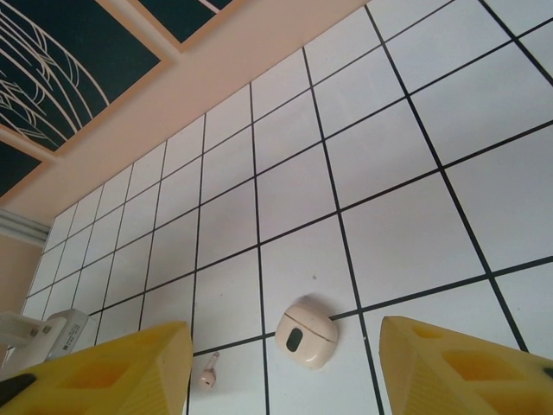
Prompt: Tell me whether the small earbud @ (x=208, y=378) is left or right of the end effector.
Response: I'd say left.

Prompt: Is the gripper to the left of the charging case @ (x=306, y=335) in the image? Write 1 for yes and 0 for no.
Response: 1

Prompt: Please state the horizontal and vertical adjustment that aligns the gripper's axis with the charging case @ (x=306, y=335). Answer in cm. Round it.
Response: The gripper should go 2 centimeters right and 14 centimeters down.

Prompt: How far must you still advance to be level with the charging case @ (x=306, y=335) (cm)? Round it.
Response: Looks like 13 centimeters.

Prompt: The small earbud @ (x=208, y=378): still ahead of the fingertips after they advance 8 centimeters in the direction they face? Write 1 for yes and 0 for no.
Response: 1

